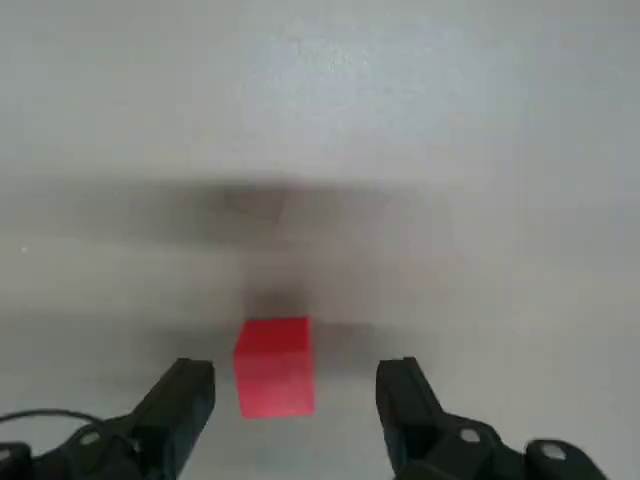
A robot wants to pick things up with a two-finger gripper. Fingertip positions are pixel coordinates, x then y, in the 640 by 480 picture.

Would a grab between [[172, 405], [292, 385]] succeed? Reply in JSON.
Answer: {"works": false, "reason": "finger_hits_object"}

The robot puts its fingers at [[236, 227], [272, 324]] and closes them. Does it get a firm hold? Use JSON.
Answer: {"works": false, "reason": "finger_hits_object"}

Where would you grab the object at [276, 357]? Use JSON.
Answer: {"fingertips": [[224, 357], [333, 352]]}

